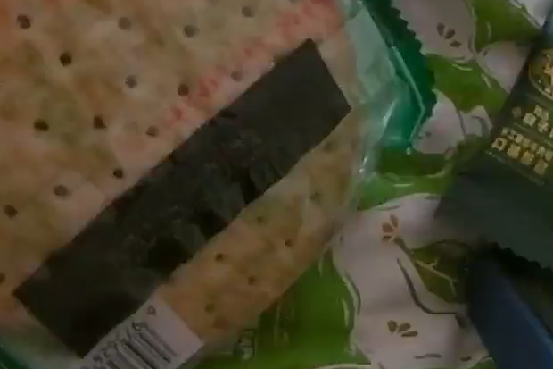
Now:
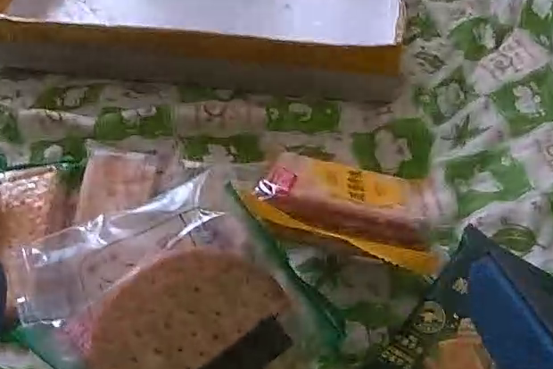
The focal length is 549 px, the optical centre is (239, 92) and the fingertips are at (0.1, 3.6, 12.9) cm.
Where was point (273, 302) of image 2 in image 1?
[309, 12]
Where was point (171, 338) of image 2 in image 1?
[77, 91]
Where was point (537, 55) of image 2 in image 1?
out of view
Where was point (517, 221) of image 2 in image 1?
out of view
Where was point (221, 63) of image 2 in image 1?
out of view
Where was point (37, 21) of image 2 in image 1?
out of view
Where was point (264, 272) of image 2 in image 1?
out of view
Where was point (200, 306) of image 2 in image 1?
[146, 9]
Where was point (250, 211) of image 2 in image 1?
out of view
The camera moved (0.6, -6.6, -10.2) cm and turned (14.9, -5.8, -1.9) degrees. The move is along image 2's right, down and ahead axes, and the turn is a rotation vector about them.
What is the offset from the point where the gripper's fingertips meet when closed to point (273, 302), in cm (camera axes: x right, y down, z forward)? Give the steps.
Same point in image 1: (309, 12)
Lens distortion: too large to triangulate
Depth by eye ≈ 18.3 cm
Right of the camera ≈ 1.2 cm
Down from the camera ≈ 7.4 cm
Offset = (right, down, depth) − fingertips = (1.2, 7.4, 18.3) − (0.1, 3.6, 12.9) = (1.1, 3.8, 5.4) cm
Between the fingers? no
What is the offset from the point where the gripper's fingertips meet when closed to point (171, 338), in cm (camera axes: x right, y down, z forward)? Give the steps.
Same point in image 1: (77, 91)
Lens distortion: too large to triangulate
Depth by eye ≈ 17.1 cm
Right of the camera ≈ -2.3 cm
Down from the camera ≈ 8.3 cm
Offset = (right, down, depth) − fingertips = (-2.3, 8.3, 17.1) − (0.1, 3.6, 12.9) = (-2.4, 4.7, 4.2) cm
Between the fingers? no
